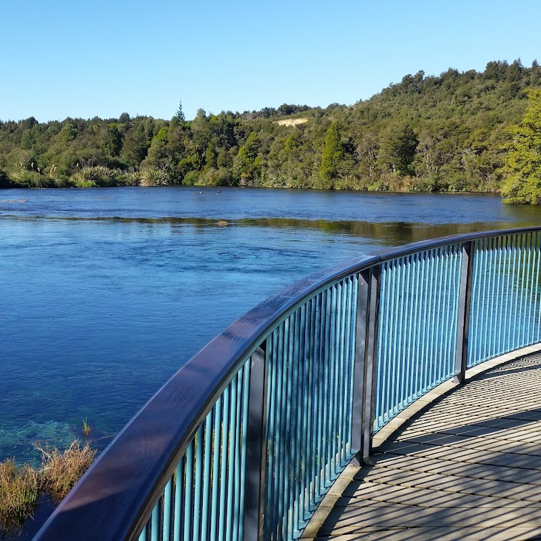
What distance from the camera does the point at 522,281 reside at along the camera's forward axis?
636cm

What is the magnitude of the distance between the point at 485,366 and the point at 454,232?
70.1 feet

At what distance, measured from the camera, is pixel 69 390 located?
823 cm

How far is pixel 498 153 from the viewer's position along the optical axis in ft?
236

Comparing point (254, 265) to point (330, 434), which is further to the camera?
point (254, 265)

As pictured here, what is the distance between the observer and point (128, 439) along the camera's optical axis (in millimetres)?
974

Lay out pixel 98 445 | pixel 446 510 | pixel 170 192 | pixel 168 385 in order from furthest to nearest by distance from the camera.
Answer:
1. pixel 170 192
2. pixel 98 445
3. pixel 446 510
4. pixel 168 385

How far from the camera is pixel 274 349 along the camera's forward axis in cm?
228

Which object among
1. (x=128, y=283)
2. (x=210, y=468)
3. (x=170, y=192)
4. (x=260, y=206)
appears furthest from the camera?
(x=170, y=192)

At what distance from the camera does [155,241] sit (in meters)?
23.3

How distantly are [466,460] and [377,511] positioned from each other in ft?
2.51

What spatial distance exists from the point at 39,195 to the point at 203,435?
185 ft

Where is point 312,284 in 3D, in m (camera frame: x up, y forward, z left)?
(-0.05, 2.54, -0.15)

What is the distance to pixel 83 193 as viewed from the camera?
5962cm

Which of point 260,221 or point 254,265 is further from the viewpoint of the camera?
point 260,221

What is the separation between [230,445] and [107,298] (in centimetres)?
1173

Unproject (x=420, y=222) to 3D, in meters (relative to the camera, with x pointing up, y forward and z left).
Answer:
(2.20, 32.00, -6.92)

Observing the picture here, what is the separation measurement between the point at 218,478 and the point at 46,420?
238 inches

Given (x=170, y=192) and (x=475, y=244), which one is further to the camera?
(x=170, y=192)

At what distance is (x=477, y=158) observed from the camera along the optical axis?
73.1 m

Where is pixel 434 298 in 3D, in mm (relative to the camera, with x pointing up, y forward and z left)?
(-182, 4488, -1063)

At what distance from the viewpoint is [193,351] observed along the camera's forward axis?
979 centimetres

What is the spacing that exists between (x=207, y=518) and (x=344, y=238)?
78.2 ft
